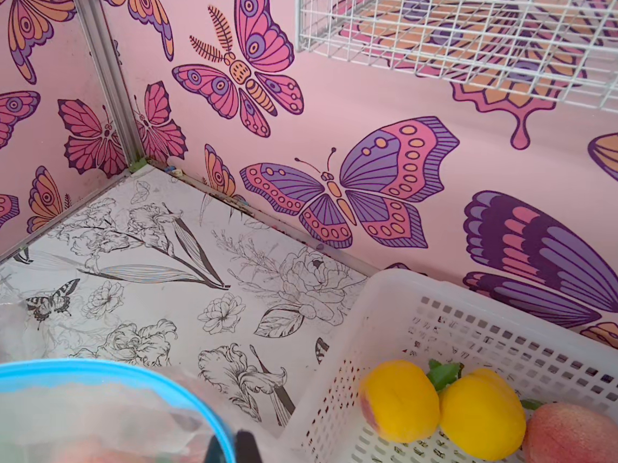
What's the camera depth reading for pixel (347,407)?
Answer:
Approximately 382 millimeters.
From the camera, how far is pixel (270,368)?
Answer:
Approximately 431 millimeters.
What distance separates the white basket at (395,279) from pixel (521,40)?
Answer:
Approximately 215 millimeters.
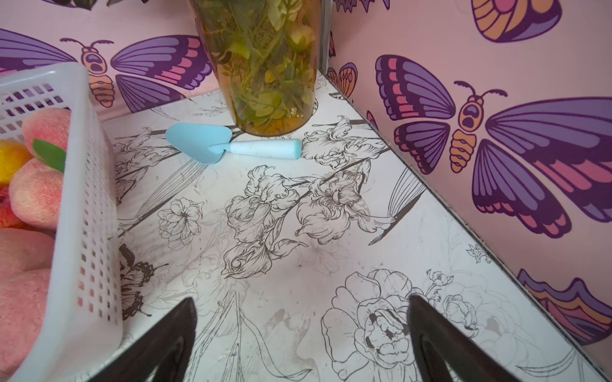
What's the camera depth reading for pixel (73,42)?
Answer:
Approximately 322 millimeters.
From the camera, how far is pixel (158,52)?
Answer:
Approximately 372 millimeters.
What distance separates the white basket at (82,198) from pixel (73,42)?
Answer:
Approximately 316 millimeters.
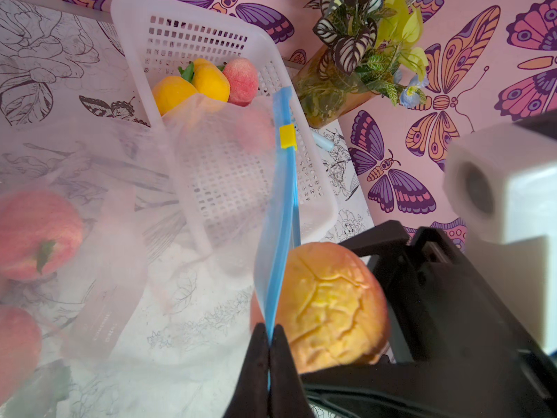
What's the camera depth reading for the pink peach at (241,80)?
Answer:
Approximately 390 millimeters.
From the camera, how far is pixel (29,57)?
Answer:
Approximately 268 millimeters.
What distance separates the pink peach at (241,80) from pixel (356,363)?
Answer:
Approximately 403 millimeters.
